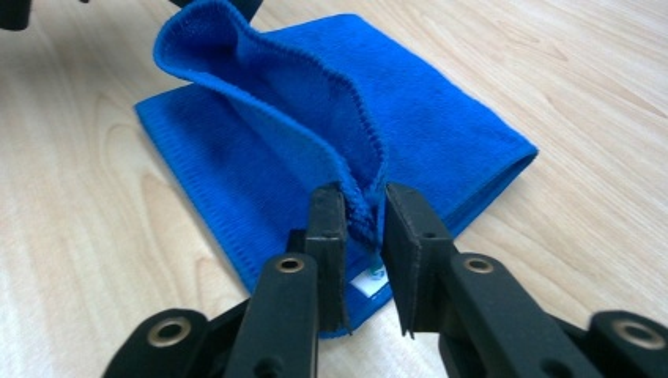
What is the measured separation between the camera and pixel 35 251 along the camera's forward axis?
0.15 meters

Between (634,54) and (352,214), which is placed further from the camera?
(634,54)

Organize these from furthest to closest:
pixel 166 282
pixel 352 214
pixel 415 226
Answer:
pixel 166 282, pixel 352 214, pixel 415 226

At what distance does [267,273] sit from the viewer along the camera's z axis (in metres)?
0.07

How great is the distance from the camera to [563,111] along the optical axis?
217mm

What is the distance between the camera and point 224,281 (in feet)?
0.47

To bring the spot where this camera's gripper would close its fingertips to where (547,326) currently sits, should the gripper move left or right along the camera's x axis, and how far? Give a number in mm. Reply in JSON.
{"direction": "right", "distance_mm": 24}

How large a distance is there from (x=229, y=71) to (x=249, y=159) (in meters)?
0.05

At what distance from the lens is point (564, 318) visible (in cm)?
14.2

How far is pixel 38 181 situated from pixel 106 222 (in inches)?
1.79

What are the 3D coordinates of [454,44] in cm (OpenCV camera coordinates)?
(8.9, -10.6, 25.1)

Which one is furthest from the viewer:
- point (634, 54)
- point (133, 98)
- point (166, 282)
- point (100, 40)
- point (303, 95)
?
point (634, 54)

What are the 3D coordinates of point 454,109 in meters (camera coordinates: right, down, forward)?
(0.062, -0.041, 0.175)

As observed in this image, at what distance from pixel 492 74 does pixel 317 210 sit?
7.98 inches

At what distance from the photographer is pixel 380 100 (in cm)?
18.3

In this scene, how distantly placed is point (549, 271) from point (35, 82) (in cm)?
29.9

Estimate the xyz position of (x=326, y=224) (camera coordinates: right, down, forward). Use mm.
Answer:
(-1, 8, 81)

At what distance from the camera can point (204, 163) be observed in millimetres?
159

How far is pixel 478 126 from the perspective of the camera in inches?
6.58

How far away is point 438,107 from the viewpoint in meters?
0.18

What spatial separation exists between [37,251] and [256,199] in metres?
0.10

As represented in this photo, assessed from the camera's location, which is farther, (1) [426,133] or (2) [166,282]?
(1) [426,133]

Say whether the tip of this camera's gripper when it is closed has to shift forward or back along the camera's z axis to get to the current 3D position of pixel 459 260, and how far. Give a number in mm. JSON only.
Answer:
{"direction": "back", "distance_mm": 42}

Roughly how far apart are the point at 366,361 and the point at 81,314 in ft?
0.37

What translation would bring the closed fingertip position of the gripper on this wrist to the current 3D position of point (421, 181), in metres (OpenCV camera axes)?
(0.031, -0.010, 0.044)

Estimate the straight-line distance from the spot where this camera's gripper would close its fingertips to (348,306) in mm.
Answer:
45
